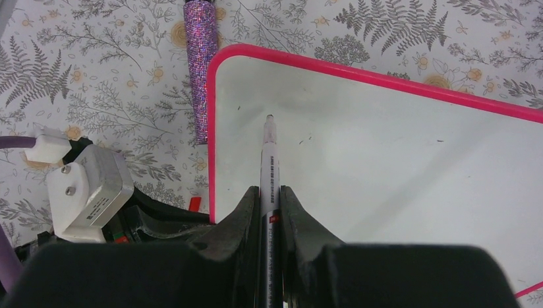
- Am I right that the surface at x=263, y=16 is closer to the camera than the surface at x=116, y=154, or not?
= no
- Am I right that the surface at x=392, y=44 is closer to the camera than the surface at x=476, y=223, or not?
= no
- Am I right that the surface at x=37, y=107 is closer to the camera than the surface at x=292, y=172, or not?
= no
- What depth does the camera see the surface at x=496, y=96 at in centimeters? Just the number.
= 39.1
- If you measured straight from the surface at x=392, y=44 to the surface at x=263, y=16 with a ruler, what would you get in centimeters? Just the number.
= 18.5
